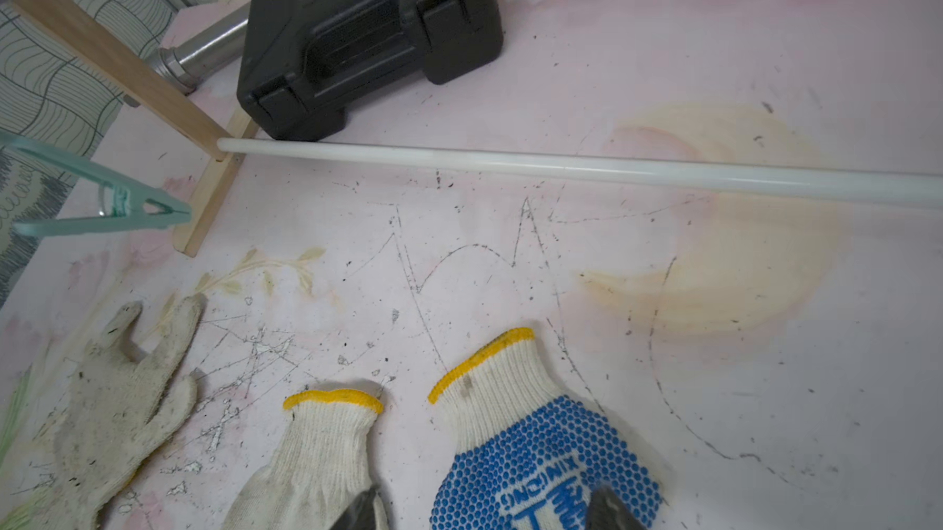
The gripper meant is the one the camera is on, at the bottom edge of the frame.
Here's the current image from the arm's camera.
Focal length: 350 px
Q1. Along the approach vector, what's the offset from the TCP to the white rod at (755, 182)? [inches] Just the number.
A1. 5.2

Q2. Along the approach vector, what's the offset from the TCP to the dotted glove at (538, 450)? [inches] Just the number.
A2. 3.1

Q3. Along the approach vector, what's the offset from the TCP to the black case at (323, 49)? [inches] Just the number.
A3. 12.1

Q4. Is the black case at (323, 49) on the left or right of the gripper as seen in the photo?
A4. left

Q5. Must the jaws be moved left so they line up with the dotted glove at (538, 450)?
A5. no

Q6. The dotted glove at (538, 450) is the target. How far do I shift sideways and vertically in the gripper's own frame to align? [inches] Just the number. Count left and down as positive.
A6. -1.2, 2.5

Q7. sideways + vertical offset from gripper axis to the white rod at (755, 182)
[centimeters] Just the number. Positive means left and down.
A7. -14.5, -6.0

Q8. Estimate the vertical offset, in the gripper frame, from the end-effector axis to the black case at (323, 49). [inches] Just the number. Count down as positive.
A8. -5.5

